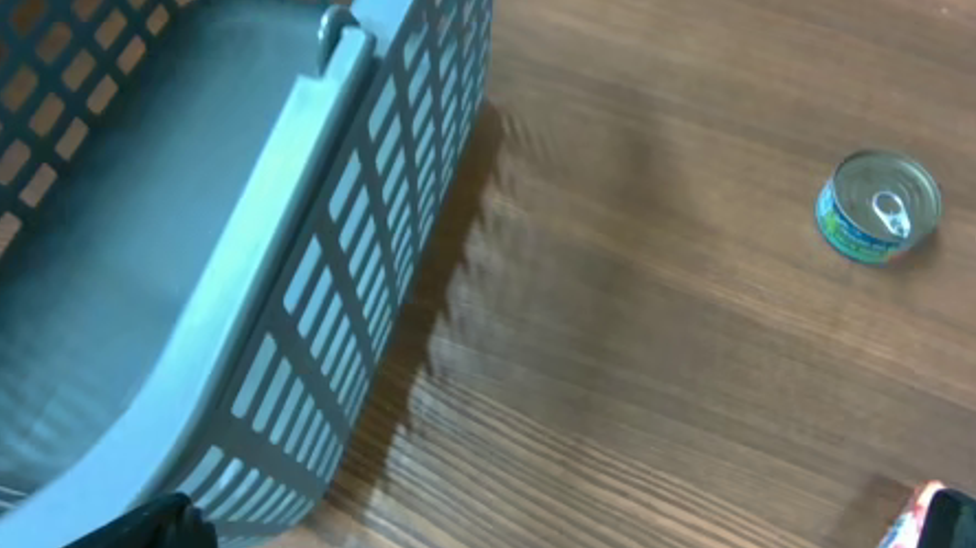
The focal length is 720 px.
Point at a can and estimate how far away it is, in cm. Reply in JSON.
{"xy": [878, 201], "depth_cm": 47.8}
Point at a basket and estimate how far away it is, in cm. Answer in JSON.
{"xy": [163, 133], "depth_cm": 47.0}
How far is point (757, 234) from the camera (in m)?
0.498
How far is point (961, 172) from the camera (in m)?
0.532
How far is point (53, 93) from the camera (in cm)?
42.2
